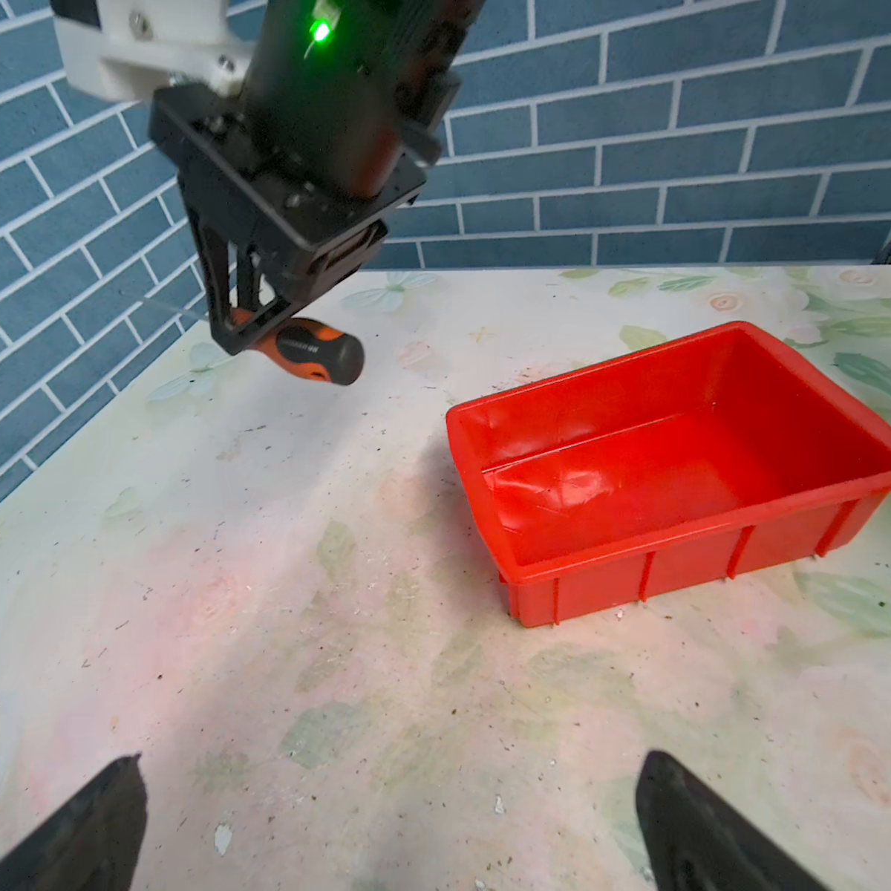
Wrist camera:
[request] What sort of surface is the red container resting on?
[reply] It rests on a pale surface with a faded floral print and scattered specks of debris.
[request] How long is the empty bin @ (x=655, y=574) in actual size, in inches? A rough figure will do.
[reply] 8 inches
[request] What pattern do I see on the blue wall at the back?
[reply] Bricks with pale lines
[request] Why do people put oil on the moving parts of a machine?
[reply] Oil reduces friction, so the parts move smoothly and wear out more slowly.
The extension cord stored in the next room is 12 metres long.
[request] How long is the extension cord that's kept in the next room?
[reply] The extension cord is 12 metres long.
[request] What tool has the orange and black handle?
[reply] Screwdriver
